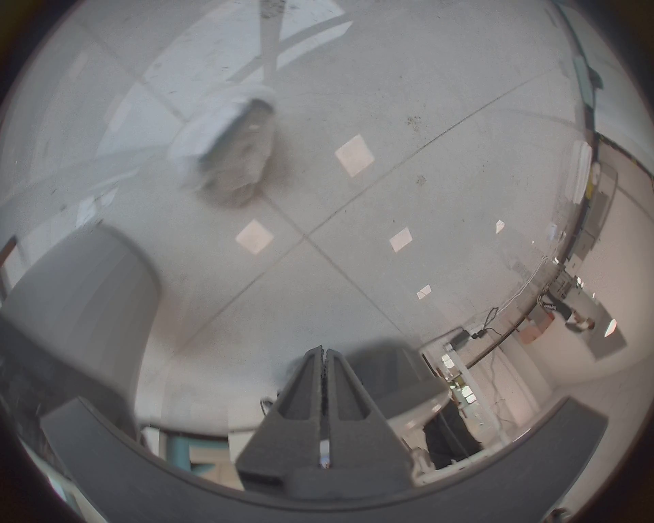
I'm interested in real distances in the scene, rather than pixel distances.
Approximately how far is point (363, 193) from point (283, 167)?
125mm

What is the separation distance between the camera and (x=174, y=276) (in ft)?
0.81

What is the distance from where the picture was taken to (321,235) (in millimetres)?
282

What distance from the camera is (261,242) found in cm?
26.3

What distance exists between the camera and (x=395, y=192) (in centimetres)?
26.6

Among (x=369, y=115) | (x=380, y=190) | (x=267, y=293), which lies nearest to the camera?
(x=369, y=115)

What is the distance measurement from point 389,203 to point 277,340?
1.250ft

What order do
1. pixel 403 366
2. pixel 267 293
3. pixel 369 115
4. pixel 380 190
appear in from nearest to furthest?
1. pixel 369 115
2. pixel 380 190
3. pixel 267 293
4. pixel 403 366

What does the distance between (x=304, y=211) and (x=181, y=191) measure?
0.573 feet

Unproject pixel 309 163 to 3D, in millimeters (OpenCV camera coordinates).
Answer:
(-20, -133, 218)

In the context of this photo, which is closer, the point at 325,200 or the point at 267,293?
the point at 325,200

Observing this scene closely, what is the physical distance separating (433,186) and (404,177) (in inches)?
2.64

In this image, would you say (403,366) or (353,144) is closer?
(353,144)

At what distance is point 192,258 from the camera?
243 mm

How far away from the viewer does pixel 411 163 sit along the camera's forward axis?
24.2 cm

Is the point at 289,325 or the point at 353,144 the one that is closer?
the point at 353,144

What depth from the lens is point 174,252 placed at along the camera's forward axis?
22.8cm

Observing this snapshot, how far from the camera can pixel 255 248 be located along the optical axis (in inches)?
10.44

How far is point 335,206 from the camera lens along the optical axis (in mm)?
260

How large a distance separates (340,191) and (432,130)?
0.612 feet

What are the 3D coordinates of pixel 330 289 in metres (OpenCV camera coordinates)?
(0.013, 0.054, 0.348)

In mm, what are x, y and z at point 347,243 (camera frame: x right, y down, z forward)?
(40, -32, 302)

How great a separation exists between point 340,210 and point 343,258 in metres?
0.09
